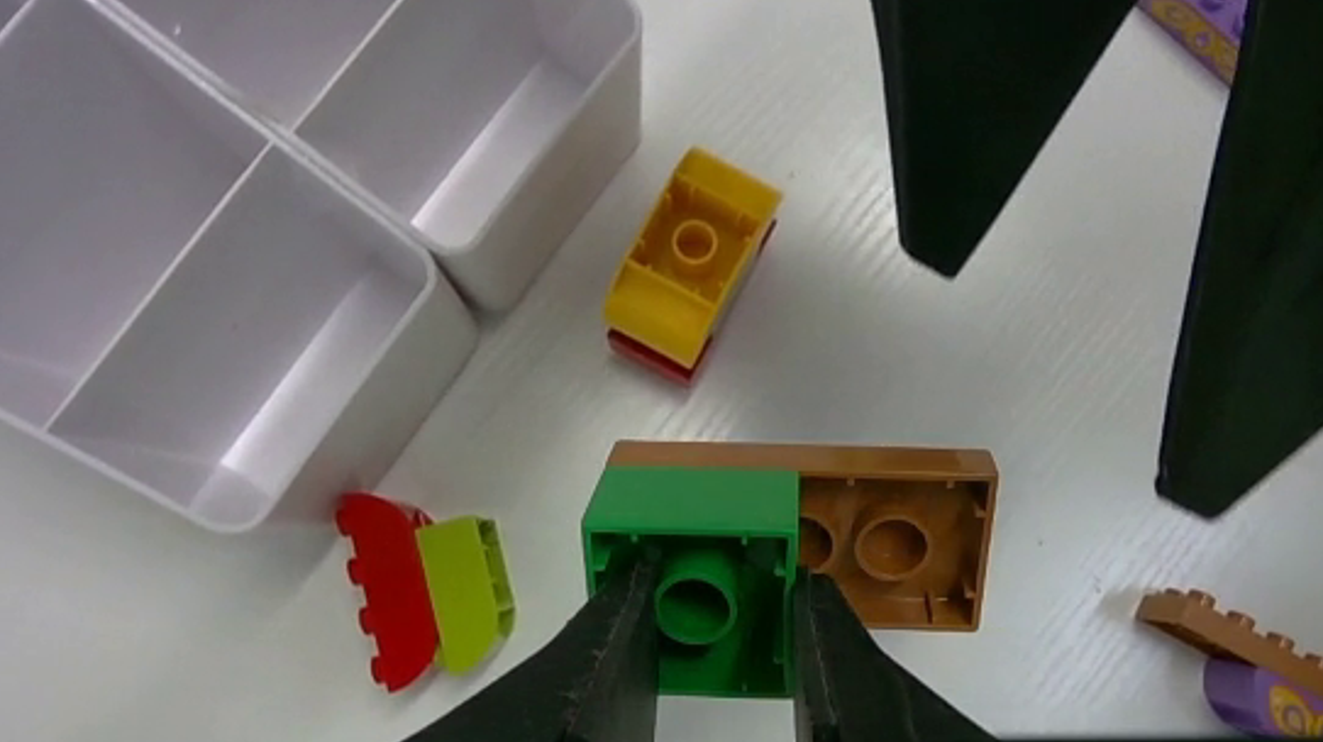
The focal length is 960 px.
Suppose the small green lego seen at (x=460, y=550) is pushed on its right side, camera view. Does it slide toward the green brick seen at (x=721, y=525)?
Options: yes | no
no
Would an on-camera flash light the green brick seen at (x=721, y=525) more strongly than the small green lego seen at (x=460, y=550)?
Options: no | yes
yes
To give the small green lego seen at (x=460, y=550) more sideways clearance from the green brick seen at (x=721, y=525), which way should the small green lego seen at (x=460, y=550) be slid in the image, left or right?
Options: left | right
left
